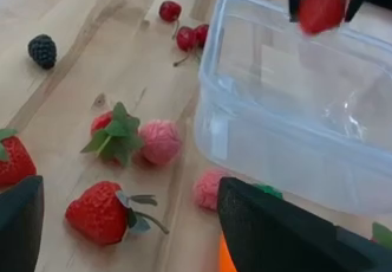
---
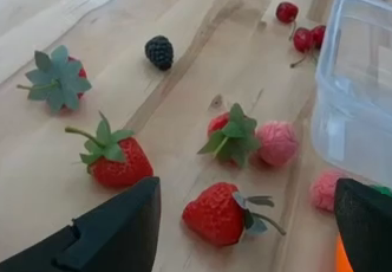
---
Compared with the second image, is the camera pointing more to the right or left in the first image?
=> right
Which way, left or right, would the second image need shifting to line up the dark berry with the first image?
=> left
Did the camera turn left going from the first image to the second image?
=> yes
